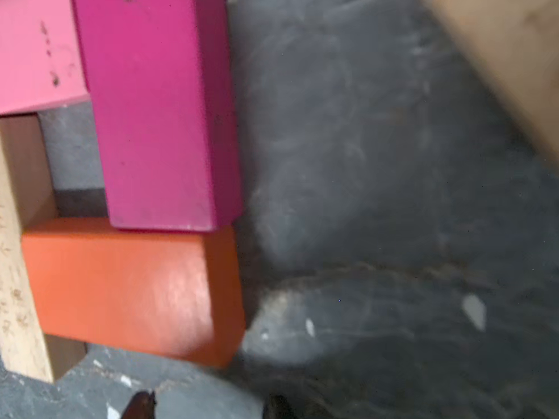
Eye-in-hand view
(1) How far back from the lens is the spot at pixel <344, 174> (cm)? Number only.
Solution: 8.0
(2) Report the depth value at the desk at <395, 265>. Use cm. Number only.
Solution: 8.2
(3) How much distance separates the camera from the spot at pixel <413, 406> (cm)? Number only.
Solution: 8.9
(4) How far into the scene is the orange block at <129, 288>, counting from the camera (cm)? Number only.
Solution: 8.6
